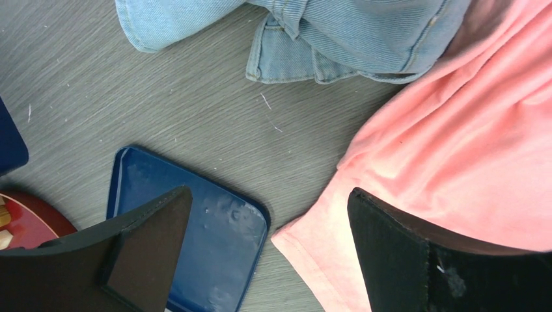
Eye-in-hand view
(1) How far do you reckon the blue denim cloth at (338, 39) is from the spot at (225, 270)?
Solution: approx. 25.8 cm
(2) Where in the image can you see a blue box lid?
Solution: (215, 240)
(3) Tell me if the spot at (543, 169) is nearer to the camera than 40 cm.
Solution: yes
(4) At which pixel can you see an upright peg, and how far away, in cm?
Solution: I don't see an upright peg.
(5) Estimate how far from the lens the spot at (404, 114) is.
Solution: approx. 19.8 cm
